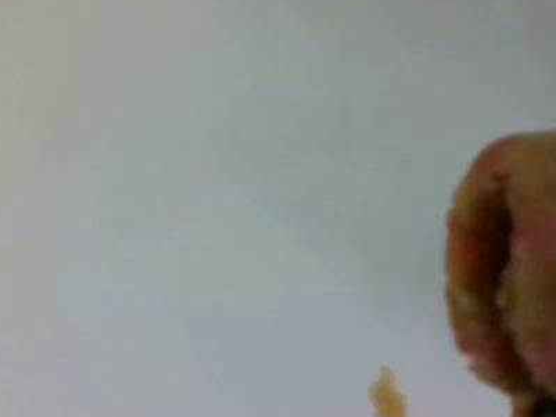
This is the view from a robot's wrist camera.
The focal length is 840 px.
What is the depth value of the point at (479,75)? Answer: About 8.5 inches.
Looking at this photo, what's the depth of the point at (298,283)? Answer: 8.4 inches, roughly.
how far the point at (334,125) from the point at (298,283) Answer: Roughly 1.6 inches in a straight line.
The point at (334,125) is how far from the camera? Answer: Depth: 8.6 inches.
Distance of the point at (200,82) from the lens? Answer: Looks like 8.7 inches.
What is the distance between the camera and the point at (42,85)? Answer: That's 8.7 inches.
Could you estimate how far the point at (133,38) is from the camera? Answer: Estimated at 8.8 inches.
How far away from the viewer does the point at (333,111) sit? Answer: 8.6 inches or so.
